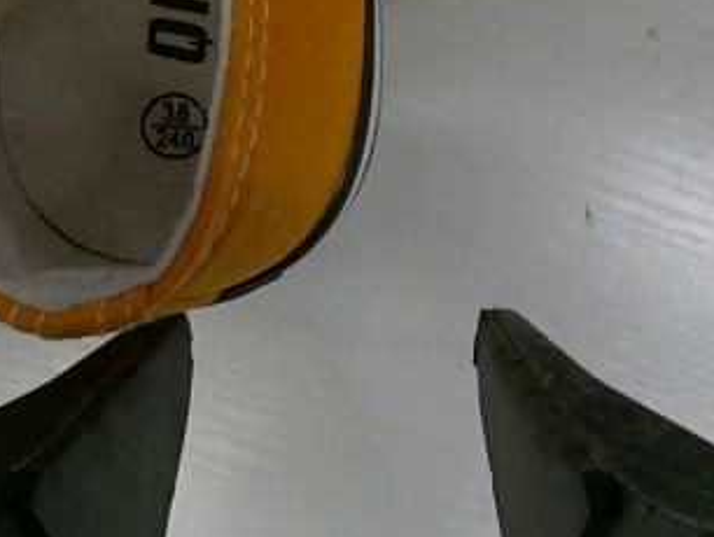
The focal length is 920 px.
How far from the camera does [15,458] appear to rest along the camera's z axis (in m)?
0.087

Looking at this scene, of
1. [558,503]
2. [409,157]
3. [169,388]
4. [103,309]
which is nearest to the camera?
[558,503]

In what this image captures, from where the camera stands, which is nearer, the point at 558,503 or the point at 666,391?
the point at 558,503

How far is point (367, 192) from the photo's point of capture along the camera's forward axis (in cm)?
23.7

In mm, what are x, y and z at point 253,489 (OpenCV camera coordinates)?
(-28, 58, 246)

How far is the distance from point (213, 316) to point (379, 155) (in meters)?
0.061

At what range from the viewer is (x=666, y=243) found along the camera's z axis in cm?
23.5

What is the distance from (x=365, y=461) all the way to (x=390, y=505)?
0.014 meters

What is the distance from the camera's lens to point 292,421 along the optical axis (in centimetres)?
24.4

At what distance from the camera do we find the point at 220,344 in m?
0.242

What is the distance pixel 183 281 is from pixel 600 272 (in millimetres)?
148

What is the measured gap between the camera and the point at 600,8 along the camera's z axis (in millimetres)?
229

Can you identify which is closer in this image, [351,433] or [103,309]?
[103,309]

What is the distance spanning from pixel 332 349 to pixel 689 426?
0.096 meters

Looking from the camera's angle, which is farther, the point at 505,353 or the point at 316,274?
the point at 316,274

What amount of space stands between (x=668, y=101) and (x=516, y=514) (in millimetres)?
147

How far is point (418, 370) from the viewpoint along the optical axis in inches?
9.49

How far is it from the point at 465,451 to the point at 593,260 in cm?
6.0

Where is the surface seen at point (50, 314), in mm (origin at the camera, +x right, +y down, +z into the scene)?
(-39, 6, 117)

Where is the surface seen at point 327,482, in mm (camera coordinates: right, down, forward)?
(-8, 56, 245)

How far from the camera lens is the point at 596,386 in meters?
0.105

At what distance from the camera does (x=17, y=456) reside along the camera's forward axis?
86 mm

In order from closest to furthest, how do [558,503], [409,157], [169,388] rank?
1. [558,503]
2. [169,388]
3. [409,157]
